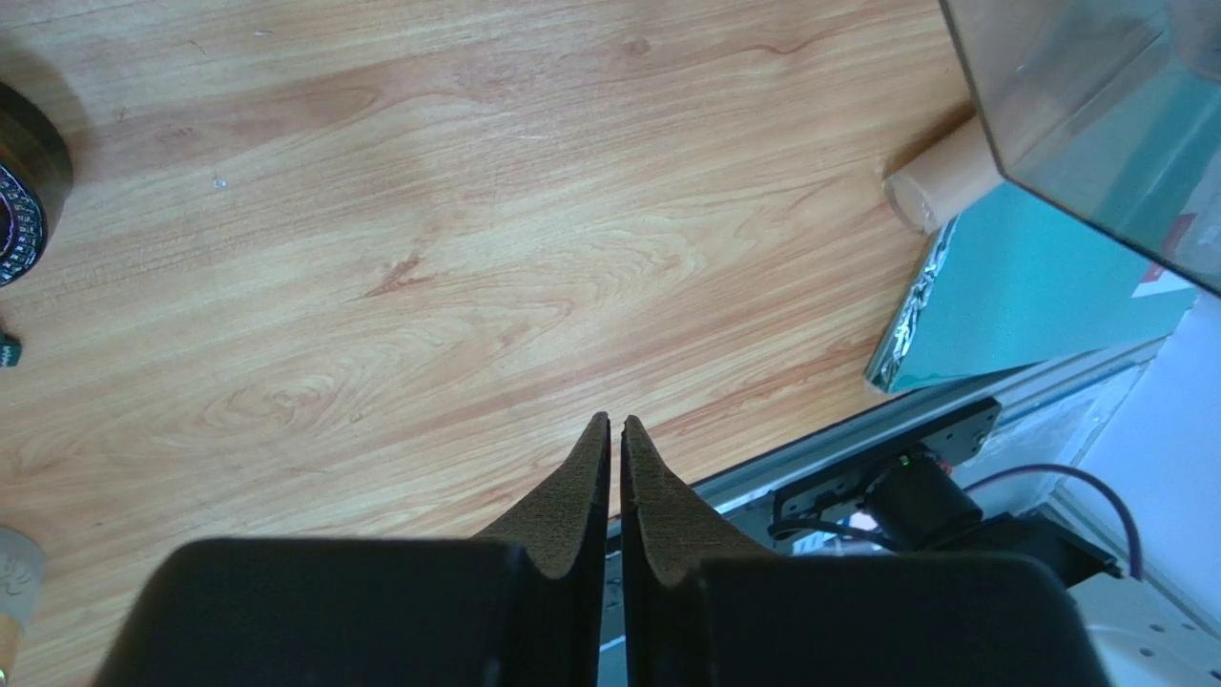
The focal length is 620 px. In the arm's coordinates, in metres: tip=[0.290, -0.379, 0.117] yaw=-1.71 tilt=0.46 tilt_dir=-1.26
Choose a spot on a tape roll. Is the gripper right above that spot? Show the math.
Tape roll: pixel (35, 163)
Spot straight below the gripper: (500, 233)
Gap right in the picture ≈ -0.110 m
Gap up in the picture ≈ 0.052 m
Picture right, in the arm's axes = (cos(yaw), sin(yaw)) = (cos(-1.71), sin(-1.71)) = (-0.139, -0.990)
Picture up, in the arm's axes = (-sin(yaw), cos(yaw)) = (0.990, -0.139)
Move = gap right · picture right + gap up · picture up = -0.110 · (-0.139, -0.990) + 0.052 · (0.990, -0.139) = (0.067, 0.102) m
New position = tip + move = (0.290, -0.379) + (0.067, 0.102) = (0.357, -0.277) m
Length of the move = √(0.067² + 0.102²) = 0.122 m
Lined up (within 0.02 m)? 0.122 ≥ 0.02, so no
